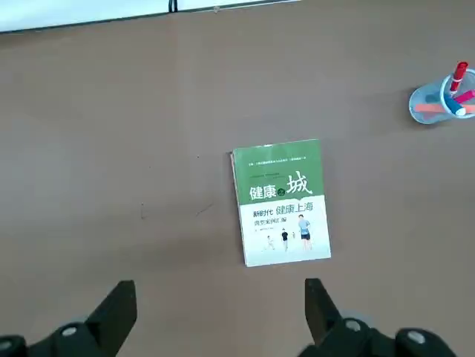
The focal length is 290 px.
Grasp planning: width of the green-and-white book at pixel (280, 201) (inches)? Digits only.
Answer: 6.9
